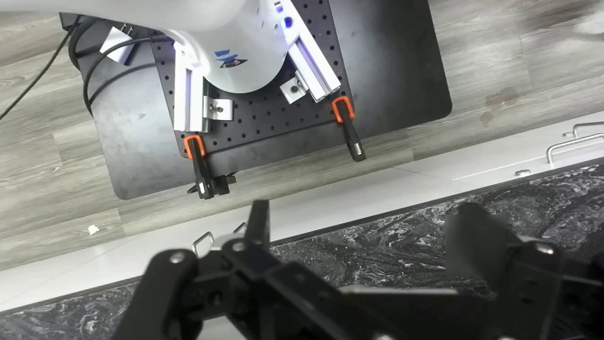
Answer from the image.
From the lens, the point at <467, 18> is about 1315 millimetres away.
The point at <56, 94> and the point at <161, 89> are 1157 millimetres apart.
Looking through the camera, the point at <209, 258> is about 118 millimetres away.
Looking at the point at <248, 300> and the point at <161, 89>, what sits nearer the lens is the point at <248, 300>.
